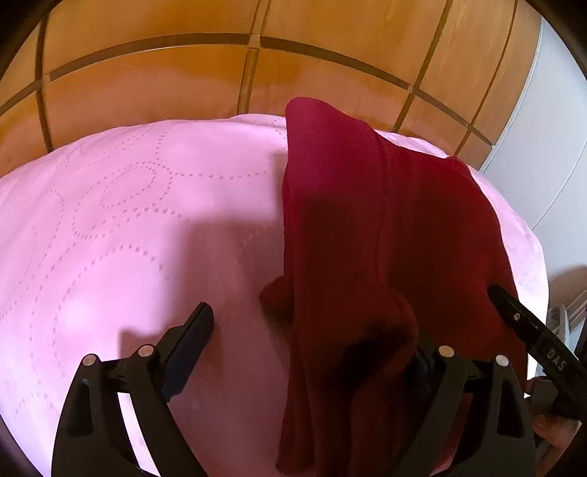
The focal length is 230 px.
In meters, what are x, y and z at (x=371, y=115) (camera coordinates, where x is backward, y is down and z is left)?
(-0.420, -0.288, -0.174)

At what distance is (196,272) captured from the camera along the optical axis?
13.3 cm

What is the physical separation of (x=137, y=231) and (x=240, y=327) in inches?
4.28

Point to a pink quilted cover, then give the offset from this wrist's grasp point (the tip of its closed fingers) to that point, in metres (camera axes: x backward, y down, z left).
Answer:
[147, 205], offset (-0.029, -0.068, 0.122)

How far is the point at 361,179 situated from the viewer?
127 millimetres

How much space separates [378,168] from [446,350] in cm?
11.8

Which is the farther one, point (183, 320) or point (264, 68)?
point (264, 68)

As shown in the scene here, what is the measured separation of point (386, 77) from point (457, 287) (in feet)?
1.47

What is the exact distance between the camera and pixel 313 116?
14.4 cm

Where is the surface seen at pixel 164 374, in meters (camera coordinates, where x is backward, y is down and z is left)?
(-0.061, 0.046, 0.046)

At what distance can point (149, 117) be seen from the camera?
26.6 centimetres

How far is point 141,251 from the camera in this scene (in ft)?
0.44

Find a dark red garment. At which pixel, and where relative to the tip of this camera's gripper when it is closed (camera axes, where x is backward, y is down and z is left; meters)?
[367,227], offset (0.020, -0.044, -0.038)

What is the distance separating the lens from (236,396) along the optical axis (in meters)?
0.10

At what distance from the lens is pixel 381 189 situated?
131mm

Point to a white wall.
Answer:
(550, 146)

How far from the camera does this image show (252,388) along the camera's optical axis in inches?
3.92

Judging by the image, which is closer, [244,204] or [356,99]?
[244,204]

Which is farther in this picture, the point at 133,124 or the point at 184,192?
the point at 133,124

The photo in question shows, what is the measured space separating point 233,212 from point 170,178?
0.08 metres
